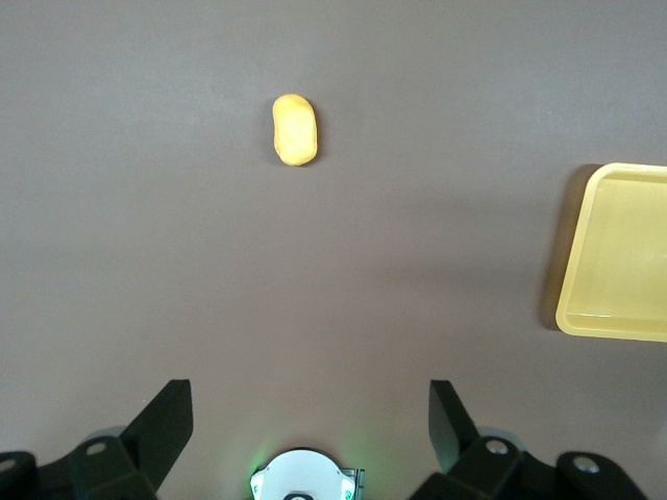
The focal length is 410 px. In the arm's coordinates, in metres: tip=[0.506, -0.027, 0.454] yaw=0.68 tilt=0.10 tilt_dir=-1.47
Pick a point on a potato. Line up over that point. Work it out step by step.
Potato: at (294, 129)
Where the gripper would land: (347, 243)
Offset right in the image ~ -0.064 m
Offset up in the image ~ 0.159 m
Image right, in the arm's axes = (cos(yaw), sin(yaw)) = (cos(0.68), sin(0.68)) = (0.778, 0.629)
Image up, in the arm's axes = (-sin(yaw), cos(yaw)) = (-0.629, 0.778)
Move = offset right * image right + offset up * image up = -0.064 * (0.778, 0.629) + 0.159 * (-0.629, 0.778) = (-0.150, 0.083) m
Goal = tip + move = (0.506, -0.027) + (-0.150, 0.083) = (0.356, 0.056) m
Distance to move = sqrt((-0.150)**2 + 0.083**2) = 0.171 m
Lined up to begin with (within 0.02 m)? 0.171 >= 0.02, so no
